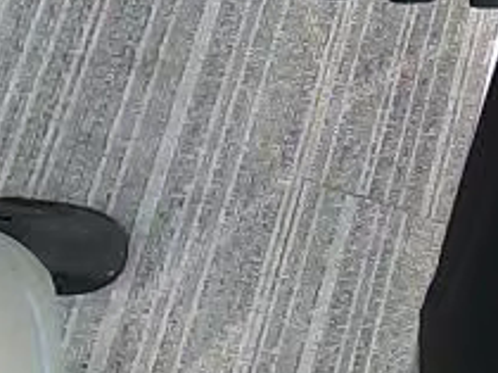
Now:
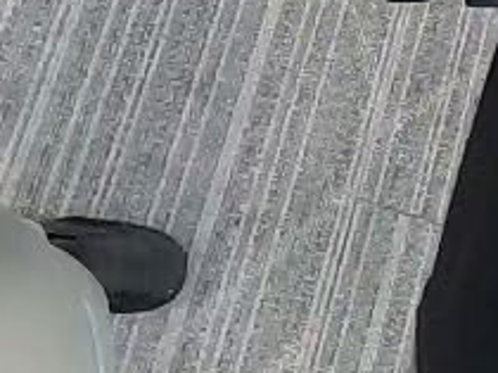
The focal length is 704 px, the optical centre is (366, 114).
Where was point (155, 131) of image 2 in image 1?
[95, 110]
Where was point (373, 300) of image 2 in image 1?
[320, 281]
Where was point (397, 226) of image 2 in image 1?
[344, 207]
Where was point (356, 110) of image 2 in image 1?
[304, 90]
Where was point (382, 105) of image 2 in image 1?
[330, 86]
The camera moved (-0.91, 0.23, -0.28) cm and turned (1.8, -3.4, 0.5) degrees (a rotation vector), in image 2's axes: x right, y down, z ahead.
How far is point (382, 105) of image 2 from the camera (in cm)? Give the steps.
Match in image 1: (330, 86)
Lens distortion: small
With the camera's turn undone = (330, 86) rotated by (-1.8, 3.4, -0.5) degrees = (372, 108)
Shift in x = 372 - 382 = -10 px
Pixels from centre = 372 - 366 = 6 px
Depth = (focal length * move right - pixels from centre * move ahead) / shift = (704 * (-0.91) - 6 * (-0.28)) / (-10) = (-640.64 - (-1.68)) / (-10) = -638.96 / (-10) = 63.9 cm
